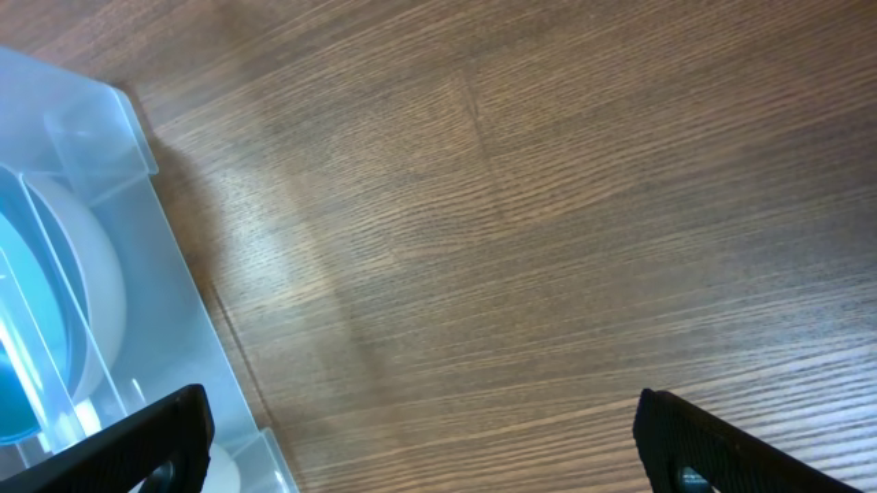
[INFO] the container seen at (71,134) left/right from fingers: 22 centimetres to the left
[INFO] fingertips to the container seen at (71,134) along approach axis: 19 centimetres
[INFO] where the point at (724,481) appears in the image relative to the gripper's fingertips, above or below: below
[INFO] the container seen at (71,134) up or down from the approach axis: up
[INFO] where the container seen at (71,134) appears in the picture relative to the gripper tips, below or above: above
